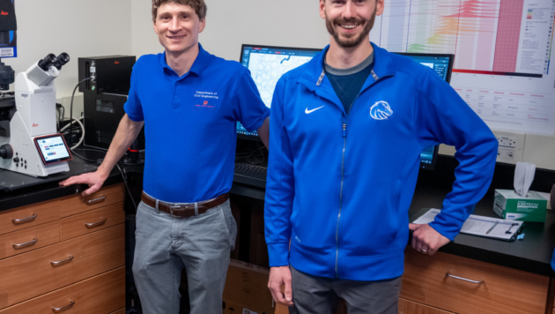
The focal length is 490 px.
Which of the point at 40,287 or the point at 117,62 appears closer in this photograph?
the point at 40,287

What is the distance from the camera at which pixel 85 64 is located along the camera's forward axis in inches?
93.7

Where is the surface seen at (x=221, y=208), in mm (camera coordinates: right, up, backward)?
(-198, -183, -1727)

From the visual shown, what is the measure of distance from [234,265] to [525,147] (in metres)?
1.31

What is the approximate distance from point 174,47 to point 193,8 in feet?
0.49

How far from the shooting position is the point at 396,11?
2.12m

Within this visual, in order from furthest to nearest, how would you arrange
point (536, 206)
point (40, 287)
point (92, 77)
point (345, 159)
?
1. point (92, 77)
2. point (40, 287)
3. point (536, 206)
4. point (345, 159)

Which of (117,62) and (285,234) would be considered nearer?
(285,234)

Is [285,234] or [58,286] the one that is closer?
[285,234]

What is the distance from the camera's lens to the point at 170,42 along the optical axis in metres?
1.65

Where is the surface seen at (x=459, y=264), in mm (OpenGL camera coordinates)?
(541, -318, -1447)

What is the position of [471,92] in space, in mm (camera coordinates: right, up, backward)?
(803, 268, -2014)

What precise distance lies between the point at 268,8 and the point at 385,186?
152 centimetres

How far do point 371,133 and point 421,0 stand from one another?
1078 millimetres

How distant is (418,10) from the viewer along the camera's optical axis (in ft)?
6.78

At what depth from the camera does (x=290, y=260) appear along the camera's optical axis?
4.56 ft

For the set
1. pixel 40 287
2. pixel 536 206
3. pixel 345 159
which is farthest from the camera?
pixel 40 287

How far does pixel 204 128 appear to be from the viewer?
165 centimetres

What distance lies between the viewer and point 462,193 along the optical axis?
1.33 metres

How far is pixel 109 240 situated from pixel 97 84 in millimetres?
759

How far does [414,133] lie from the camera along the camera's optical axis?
1.28 metres

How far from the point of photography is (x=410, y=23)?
6.88 ft

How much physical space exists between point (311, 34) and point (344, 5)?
117 cm
